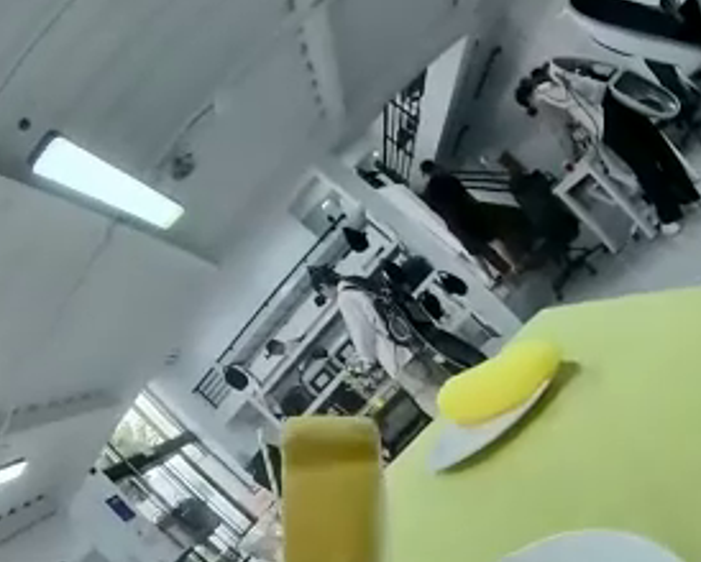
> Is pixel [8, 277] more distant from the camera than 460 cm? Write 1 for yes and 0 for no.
0
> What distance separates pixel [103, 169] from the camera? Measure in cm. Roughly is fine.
That's 184 cm.
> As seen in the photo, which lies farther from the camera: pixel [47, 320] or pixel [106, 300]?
That's pixel [106, 300].
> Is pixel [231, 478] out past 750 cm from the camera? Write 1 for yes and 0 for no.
0
